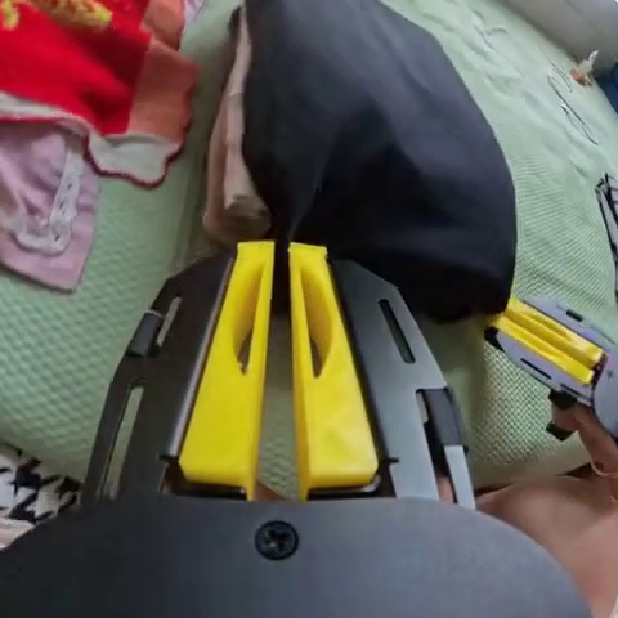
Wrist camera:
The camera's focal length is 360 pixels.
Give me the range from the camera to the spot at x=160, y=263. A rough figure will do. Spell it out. Ten inches.
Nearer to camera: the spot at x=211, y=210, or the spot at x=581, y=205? The spot at x=211, y=210.
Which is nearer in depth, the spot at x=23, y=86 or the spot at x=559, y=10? The spot at x=23, y=86.
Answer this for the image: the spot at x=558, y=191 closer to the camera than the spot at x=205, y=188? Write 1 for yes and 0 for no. 0
